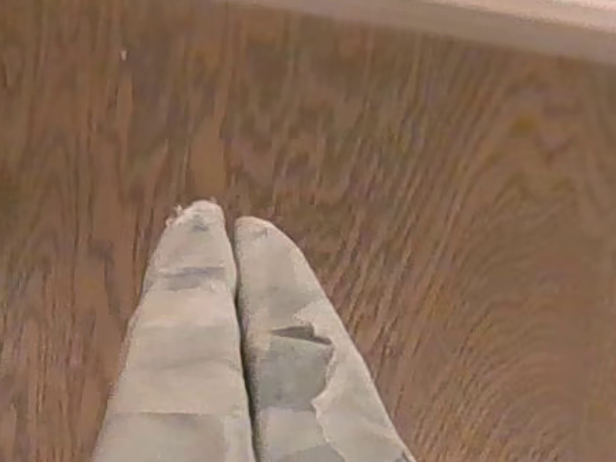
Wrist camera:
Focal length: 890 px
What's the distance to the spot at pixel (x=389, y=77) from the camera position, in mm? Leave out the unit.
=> 631
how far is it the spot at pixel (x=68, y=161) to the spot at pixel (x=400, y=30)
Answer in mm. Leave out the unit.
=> 245
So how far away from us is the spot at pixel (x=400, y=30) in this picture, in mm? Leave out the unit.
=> 633
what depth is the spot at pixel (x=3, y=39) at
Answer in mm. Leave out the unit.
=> 572
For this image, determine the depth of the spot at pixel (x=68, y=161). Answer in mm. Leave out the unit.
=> 578
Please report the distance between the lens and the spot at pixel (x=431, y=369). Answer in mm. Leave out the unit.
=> 630
